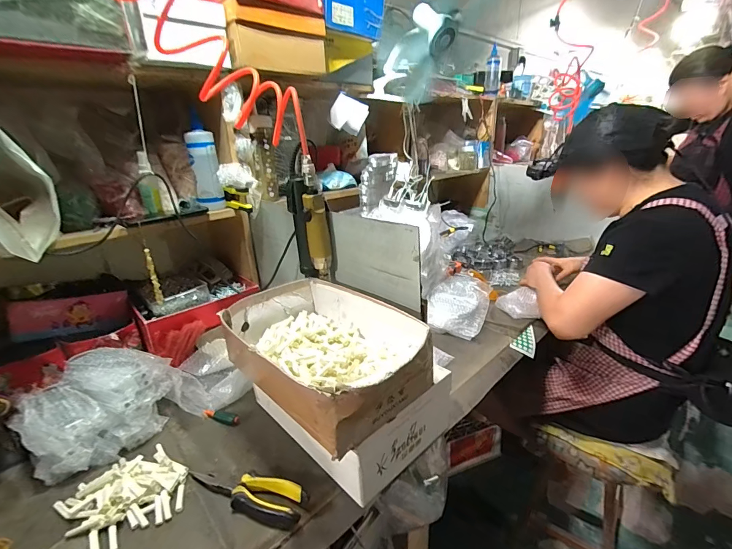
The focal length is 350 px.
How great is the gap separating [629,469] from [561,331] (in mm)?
377

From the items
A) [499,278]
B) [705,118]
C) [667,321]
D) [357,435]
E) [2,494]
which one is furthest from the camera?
[705,118]

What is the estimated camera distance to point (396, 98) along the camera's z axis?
1079mm

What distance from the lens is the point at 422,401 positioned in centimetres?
48.5

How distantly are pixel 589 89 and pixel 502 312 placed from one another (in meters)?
1.441

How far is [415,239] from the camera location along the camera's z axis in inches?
19.77

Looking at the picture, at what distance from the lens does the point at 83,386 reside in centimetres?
56.3

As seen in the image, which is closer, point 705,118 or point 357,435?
point 357,435

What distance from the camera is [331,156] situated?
117.8cm

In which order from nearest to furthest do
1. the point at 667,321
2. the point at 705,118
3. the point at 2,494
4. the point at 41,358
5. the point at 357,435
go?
the point at 357,435
the point at 2,494
the point at 41,358
the point at 667,321
the point at 705,118

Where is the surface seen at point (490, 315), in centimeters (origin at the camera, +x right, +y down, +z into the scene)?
(31.5, 10.3, 89.8)

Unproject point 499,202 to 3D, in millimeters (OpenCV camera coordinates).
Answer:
(616, -331, 1629)

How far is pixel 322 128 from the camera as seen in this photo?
1.213 metres

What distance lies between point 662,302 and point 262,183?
922 mm

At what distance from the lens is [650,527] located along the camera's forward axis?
1.133 m

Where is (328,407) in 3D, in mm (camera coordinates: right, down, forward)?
(-39, 139, 369)

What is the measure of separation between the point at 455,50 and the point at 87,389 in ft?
6.030

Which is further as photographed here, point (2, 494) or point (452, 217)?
point (452, 217)

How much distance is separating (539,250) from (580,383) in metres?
0.686

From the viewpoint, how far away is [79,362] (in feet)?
1.939

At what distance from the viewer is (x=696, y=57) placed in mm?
1359

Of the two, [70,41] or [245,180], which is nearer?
[70,41]

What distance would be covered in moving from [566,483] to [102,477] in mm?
1355
